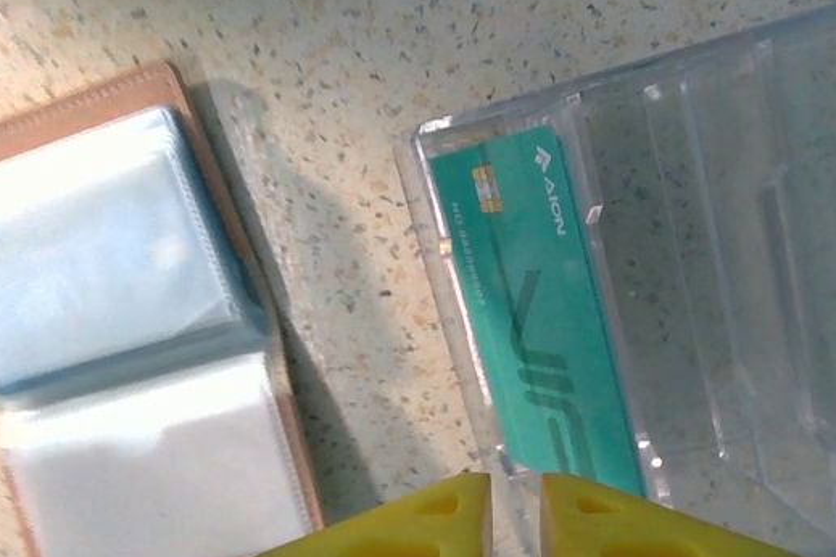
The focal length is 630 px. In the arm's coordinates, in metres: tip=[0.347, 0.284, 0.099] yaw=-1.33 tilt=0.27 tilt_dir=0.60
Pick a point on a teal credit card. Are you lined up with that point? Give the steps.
Teal credit card: at (537, 313)
Going straight down, the gripper lands at: (537, 369)
Error right in the image ≈ 0.000 m
Error up in the image ≈ 0.014 m
Image right, in the arm's axes = (cos(yaw), sin(yaw)) = (cos(-1.33), sin(-1.33)) = (0.238, -0.971)
Image up, in the arm's axes = (-sin(yaw), cos(yaw)) = (0.971, 0.238)
Move = error right × image right + error up × image up = 0.000 × (0.238, -0.971) + 0.014 × (0.971, 0.238) = (0.014, 0.003) m
New position = tip + move = (0.347, 0.284) + (0.014, 0.003) = (0.361, 0.287) m
Length of the move = √(0.014² + 0.003²) = 0.014 m
Lined up (within 0.02 m)? 0.014 < 0.02, so yes
